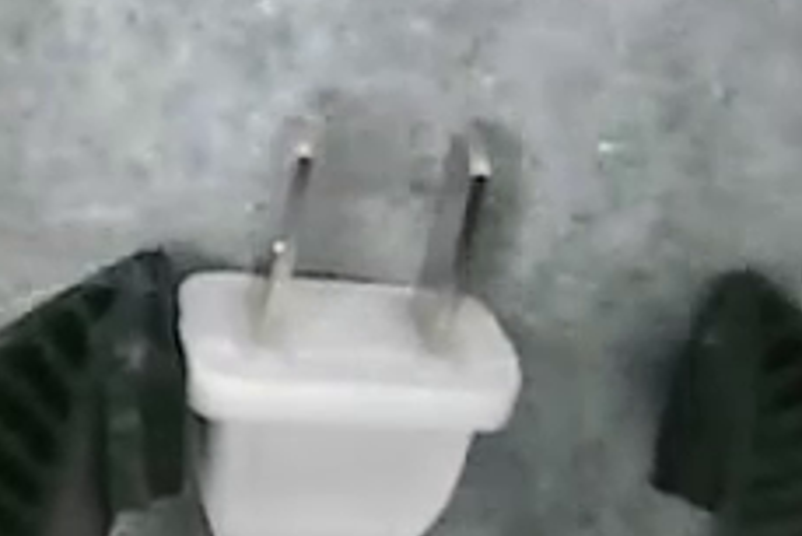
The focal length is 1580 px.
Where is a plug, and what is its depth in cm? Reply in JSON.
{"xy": [341, 394], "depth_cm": 12.4}
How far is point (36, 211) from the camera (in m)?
0.131
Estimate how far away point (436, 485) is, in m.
0.127
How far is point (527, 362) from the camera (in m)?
0.136
